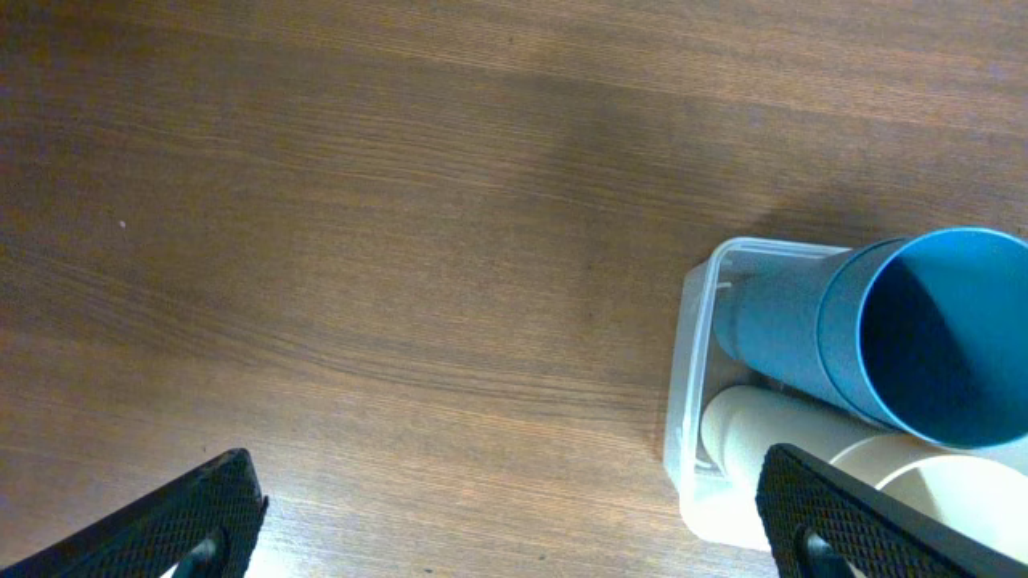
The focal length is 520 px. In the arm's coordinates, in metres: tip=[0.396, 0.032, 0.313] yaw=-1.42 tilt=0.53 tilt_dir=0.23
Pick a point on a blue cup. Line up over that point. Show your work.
Blue cup: pixel (884, 326)
Where the gripper would land: (531, 363)
Gap right in the picture: about 0.204 m
Gap up in the picture: about 0.031 m
Picture right, in the arm's axes = (cos(yaw), sin(yaw)) = (cos(-1.42), sin(-1.42)) = (0.150, -0.989)
Picture up, in the arm's axes = (-sin(yaw), cos(yaw)) = (0.989, 0.150)
Move = gap right * picture right + gap up * picture up = 0.204 * (0.150, -0.989) + 0.031 * (0.989, 0.150) = (0.061, -0.197) m
Goal = tip + move = (0.396, 0.032) + (0.061, -0.197) = (0.457, -0.165) m
Length of the move = sqrt(0.061^2 + (-0.197)^2) = 0.206 m
Lined up already (within 0.02 m)? 0.206 >= 0.02, so no
